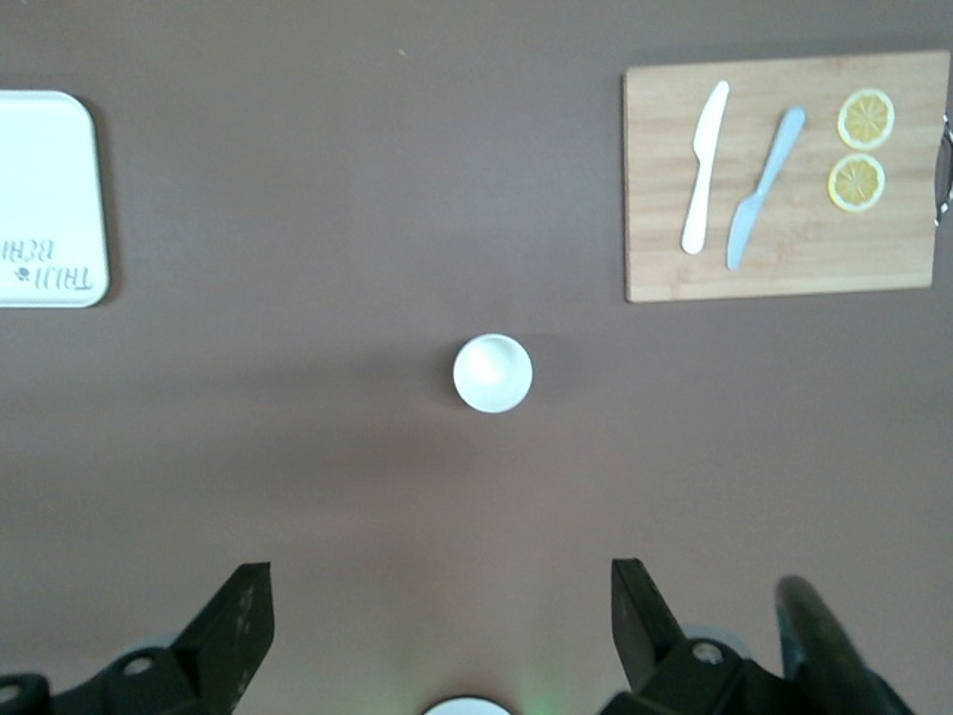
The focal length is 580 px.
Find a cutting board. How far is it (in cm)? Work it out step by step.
Location: (809, 246)
Endpoints: (782, 60), (794, 293)
Span in the image = sqrt((794 - 782)^2 + (293 - 60)^2) = 233 px
Real span: about 24.2 cm
Depth = focal length * real span / span in the image = 580 * 24.2 / 233 = 60.2 cm
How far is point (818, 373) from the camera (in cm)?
64.8
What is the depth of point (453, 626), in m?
0.69
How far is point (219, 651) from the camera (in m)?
0.12
